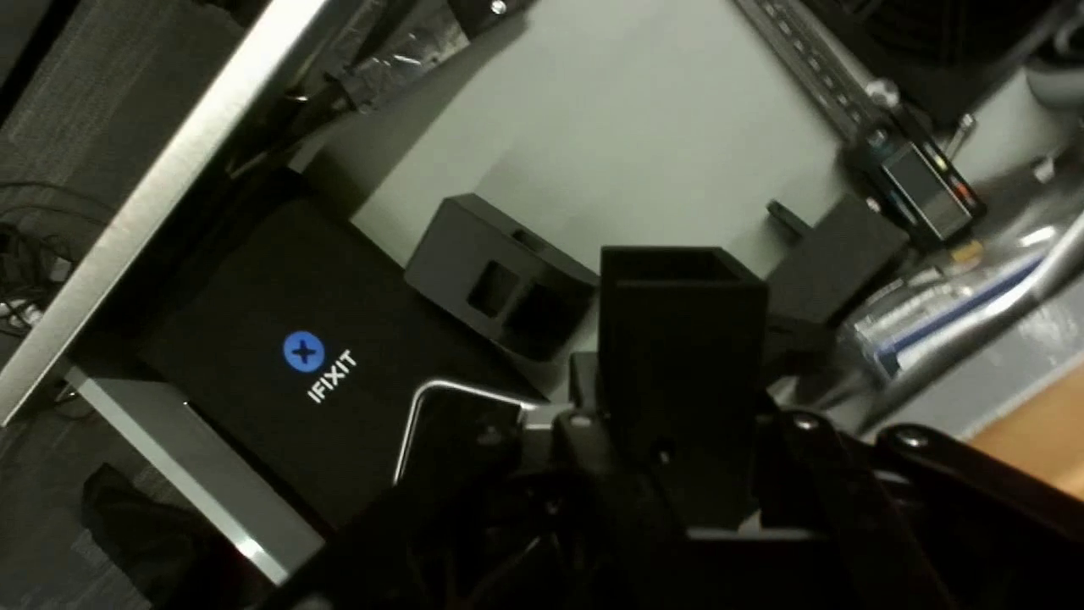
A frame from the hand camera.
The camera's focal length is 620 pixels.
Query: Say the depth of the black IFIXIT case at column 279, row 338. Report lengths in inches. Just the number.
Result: 12.3
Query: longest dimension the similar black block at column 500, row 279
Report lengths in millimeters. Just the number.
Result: 83
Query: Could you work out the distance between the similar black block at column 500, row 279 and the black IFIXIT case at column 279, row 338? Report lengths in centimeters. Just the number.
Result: 12.1
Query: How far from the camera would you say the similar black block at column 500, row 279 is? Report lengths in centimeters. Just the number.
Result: 28.3
